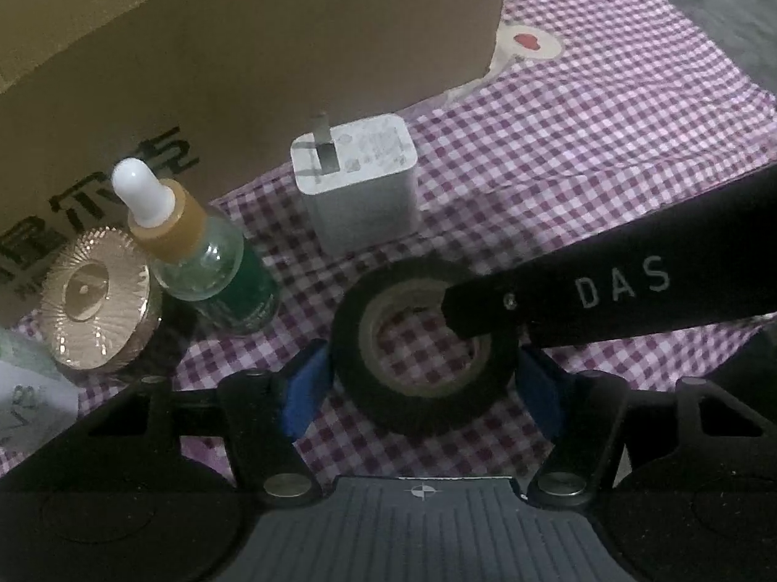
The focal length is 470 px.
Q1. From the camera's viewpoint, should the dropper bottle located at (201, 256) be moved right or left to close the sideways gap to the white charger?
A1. right

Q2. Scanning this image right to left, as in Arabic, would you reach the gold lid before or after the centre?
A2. after

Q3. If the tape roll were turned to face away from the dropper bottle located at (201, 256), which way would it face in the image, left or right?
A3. right

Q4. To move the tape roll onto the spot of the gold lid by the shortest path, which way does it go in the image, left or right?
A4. left

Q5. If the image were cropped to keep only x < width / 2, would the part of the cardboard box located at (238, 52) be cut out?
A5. no

